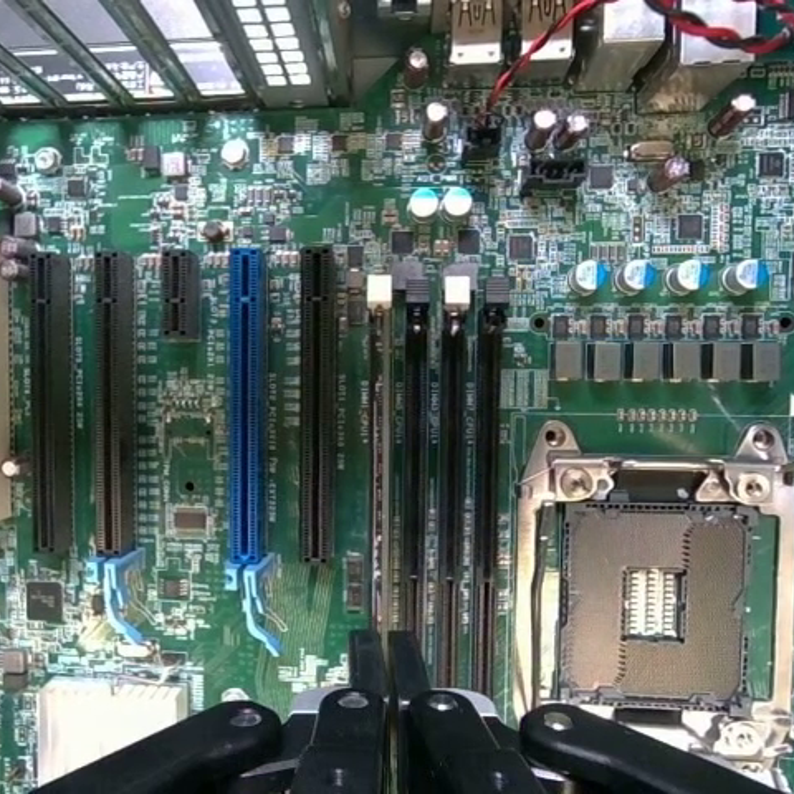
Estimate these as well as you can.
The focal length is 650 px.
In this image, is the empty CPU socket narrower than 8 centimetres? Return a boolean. True
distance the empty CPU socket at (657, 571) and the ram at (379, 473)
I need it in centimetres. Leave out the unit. 8.3
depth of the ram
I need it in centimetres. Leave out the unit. 18.7
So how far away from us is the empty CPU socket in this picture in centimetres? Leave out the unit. 18.3
